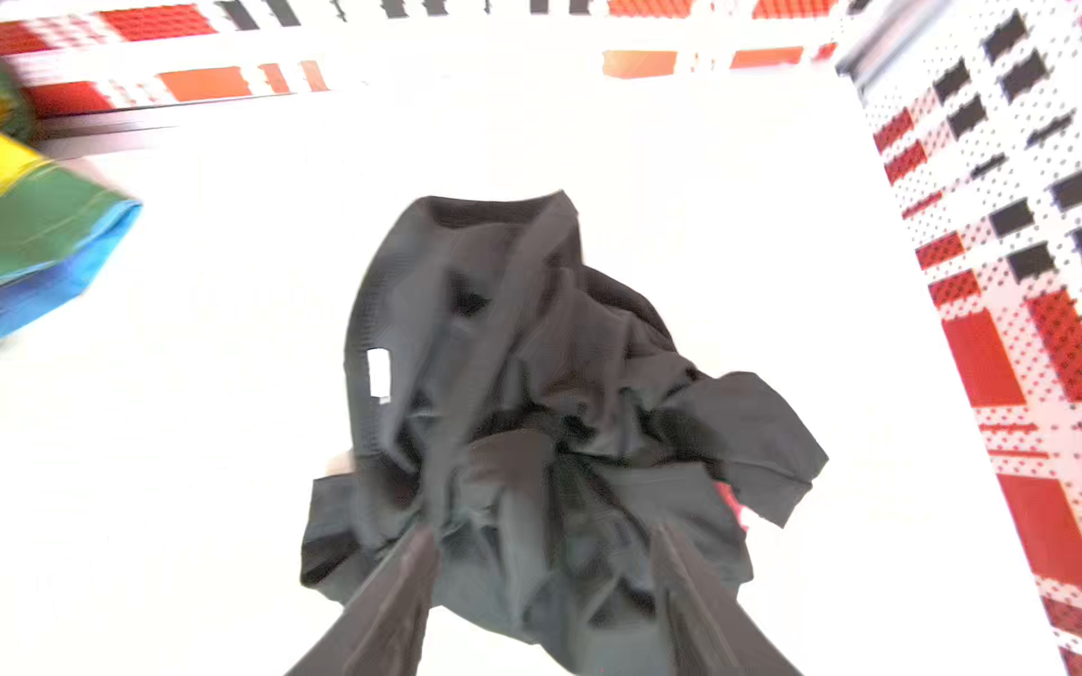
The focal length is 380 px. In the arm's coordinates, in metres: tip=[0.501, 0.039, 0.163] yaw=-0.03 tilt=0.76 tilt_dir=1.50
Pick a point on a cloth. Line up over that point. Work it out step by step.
Cloth: at (550, 437)
Spot straight below the gripper: (537, 510)
Error right in the picture: about 0.005 m
Error up in the picture: about 0.027 m
Picture right, in the arm's axes = (cos(yaw), sin(yaw)) = (cos(-0.03), sin(-0.03)) = (1.000, -0.030)
Picture up, in the arm's axes = (-sin(yaw), cos(yaw)) = (0.030, 1.000)
Move = error right * picture right + error up * picture up = 0.005 * (1.000, -0.030) + 0.027 * (0.030, 1.000) = (0.006, 0.027) m
Target = tip + move = (0.501, 0.039) + (0.006, 0.027) = (0.507, 0.066) m
Length of the move = sqrt(0.006^2 + 0.027^2) = 0.028 m
Lined up before moving (within 0.02 m)? 0.028 >= 0.02, so no
